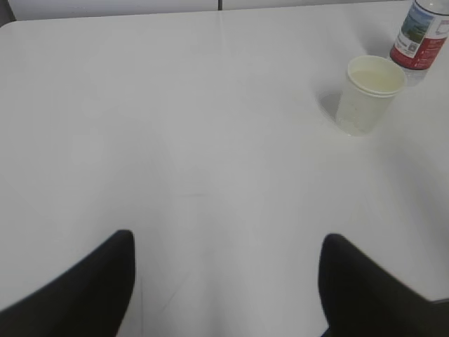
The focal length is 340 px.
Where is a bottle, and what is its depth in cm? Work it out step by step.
Location: (424, 35)
Endpoints: (401, 27), (442, 46)
Span in pixels = √((442 - 401)² + (46 - 27)²) = 45 px
True span ≈ 5.8 cm
Depth = focal length × true span / span in pixels = 340 × 5.8 / 45 = 43.8 cm
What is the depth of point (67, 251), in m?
0.350
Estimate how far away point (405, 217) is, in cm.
38.5
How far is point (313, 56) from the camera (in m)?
0.585
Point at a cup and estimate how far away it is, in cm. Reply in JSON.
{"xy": [370, 93], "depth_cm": 40.2}
